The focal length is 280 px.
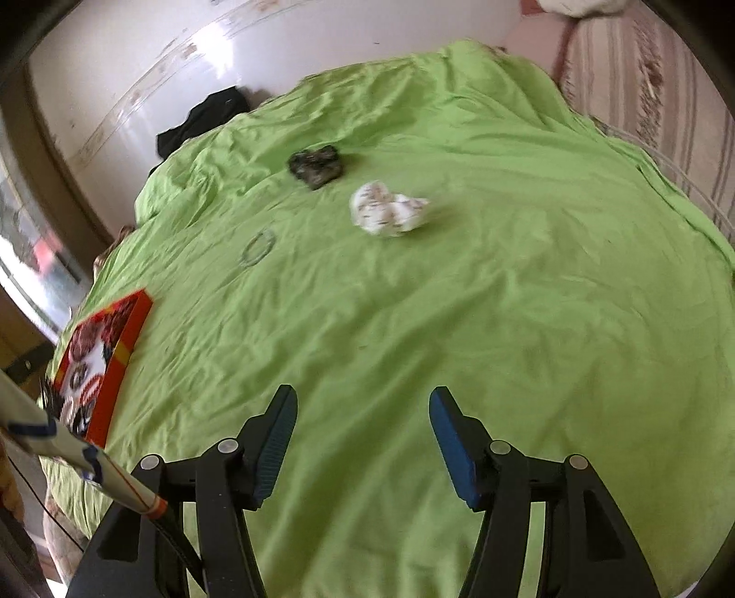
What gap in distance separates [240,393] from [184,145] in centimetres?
74.3

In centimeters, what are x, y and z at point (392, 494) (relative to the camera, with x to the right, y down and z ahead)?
(1.6, 9.7, 13.2)

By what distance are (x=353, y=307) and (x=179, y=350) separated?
209mm

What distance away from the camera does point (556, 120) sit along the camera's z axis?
331 mm

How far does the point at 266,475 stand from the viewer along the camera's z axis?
0.07 meters

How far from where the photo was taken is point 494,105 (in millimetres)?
335

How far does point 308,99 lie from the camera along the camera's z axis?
0.45 meters

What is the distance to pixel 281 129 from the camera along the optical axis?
0.48 metres

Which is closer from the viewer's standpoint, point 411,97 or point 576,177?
point 576,177

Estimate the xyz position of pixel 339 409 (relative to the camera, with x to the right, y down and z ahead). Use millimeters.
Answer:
(-15, 61, 179)

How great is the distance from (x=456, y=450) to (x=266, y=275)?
11.10 inches

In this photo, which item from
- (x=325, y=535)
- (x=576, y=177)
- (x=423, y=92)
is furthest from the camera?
(x=423, y=92)

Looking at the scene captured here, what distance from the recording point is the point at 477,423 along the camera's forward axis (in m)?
0.09

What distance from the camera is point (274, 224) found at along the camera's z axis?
38.9 cm

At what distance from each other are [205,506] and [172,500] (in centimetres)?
2.0

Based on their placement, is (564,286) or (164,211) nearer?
(564,286)

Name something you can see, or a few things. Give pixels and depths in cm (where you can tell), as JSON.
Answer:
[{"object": "striped cushion", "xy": [653, 83]}, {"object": "tray", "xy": [122, 354], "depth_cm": 28.3}, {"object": "white scrunchie", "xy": [388, 209], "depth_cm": 24.9}]

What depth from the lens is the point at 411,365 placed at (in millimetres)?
185
